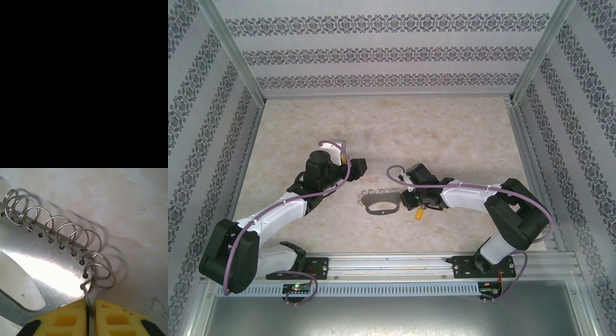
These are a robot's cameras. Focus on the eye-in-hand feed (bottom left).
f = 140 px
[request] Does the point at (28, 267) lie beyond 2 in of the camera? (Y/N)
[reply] Y
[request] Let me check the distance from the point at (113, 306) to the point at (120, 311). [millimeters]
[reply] Looks like 6 mm.
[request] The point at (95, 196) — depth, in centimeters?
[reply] The depth is 10 cm.
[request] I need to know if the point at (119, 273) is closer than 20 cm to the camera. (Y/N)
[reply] Y
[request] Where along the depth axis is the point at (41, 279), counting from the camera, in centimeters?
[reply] Close to 11 cm.
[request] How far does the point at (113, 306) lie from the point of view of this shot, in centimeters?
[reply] 8 cm from the camera.
